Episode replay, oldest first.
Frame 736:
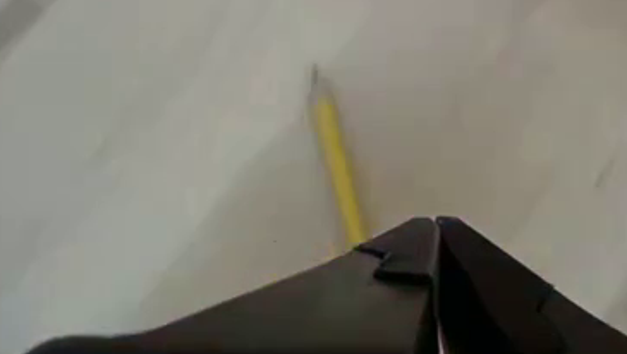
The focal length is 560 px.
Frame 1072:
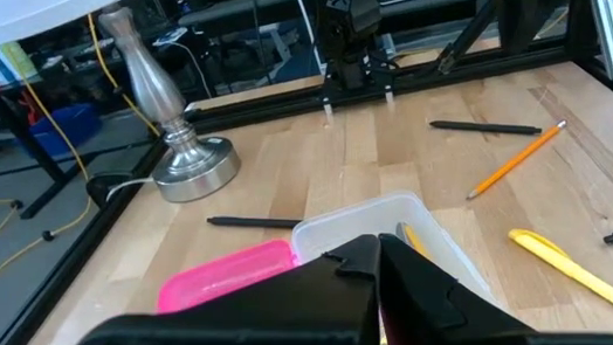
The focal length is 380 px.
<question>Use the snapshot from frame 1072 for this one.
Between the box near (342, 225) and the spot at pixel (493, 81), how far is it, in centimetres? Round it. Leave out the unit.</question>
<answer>41</answer>
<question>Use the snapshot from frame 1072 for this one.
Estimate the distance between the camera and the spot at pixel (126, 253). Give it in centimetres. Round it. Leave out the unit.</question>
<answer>50</answer>
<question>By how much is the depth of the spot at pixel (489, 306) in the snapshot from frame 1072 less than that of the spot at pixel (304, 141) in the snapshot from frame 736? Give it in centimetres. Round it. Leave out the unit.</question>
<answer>15</answer>
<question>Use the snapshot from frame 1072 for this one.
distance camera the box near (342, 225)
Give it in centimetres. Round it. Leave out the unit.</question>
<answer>39</answer>
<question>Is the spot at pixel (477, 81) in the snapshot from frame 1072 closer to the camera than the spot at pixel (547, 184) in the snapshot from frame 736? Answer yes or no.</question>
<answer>No</answer>
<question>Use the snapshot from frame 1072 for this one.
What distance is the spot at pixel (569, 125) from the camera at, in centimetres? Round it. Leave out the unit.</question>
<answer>46</answer>
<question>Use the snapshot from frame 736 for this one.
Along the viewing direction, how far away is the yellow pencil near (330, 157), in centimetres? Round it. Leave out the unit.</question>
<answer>21</answer>
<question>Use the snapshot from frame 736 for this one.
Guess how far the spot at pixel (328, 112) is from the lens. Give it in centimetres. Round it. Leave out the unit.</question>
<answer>21</answer>
